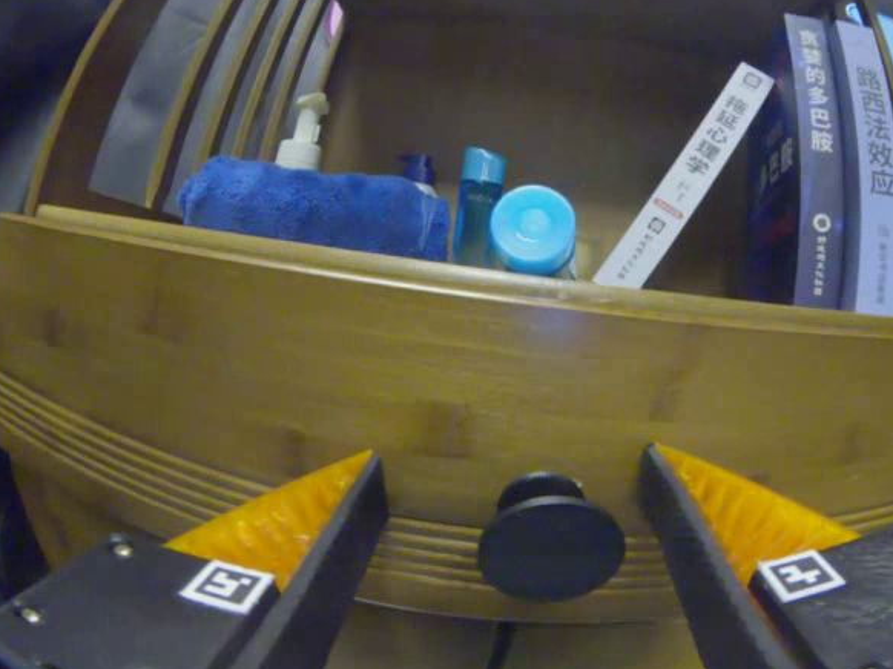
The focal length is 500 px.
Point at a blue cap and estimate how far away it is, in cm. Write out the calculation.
Location: (533, 223)
Endpoints: (490, 230), (576, 230)
Size in the image = 576 - 490 = 86 px
Physical size: about 3.0 cm
Depth = focal length * physical size / size in the image = 500 * 3.0 / 86 = 17.4 cm
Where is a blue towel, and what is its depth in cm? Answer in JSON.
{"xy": [246, 197], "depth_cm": 25.0}
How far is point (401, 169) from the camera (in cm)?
53.2
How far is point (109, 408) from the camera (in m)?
0.145
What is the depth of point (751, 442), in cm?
15.2
